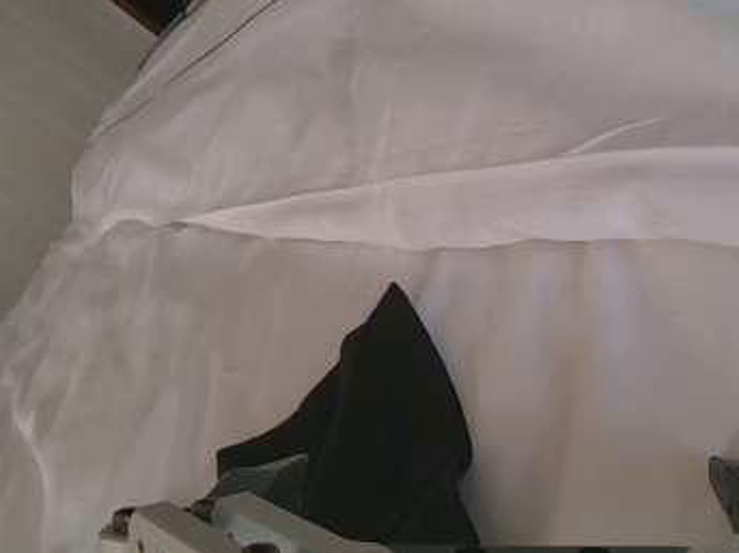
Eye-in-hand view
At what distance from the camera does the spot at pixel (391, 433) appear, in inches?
12.8

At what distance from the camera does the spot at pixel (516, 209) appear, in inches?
11.7

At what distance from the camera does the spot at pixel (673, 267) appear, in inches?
10.0

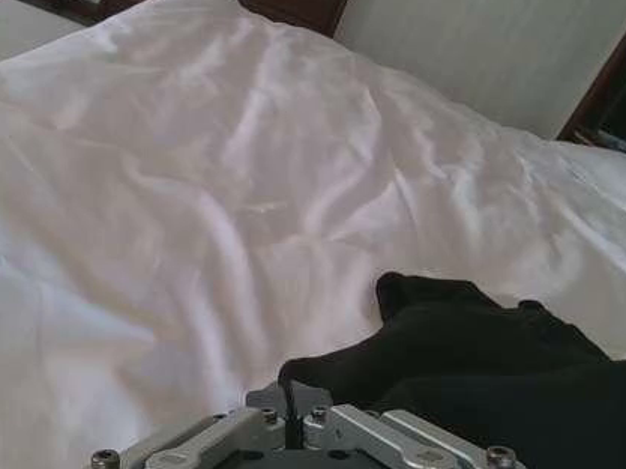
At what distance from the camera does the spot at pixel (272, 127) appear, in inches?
29.5

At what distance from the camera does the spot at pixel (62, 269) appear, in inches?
12.7

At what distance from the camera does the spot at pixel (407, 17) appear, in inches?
134.5

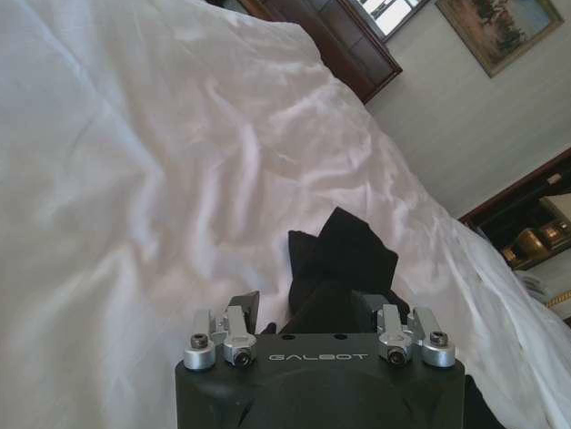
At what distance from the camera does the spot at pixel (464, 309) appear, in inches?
28.1

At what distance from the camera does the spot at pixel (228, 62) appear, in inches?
20.8

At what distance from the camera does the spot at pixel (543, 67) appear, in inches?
116.2

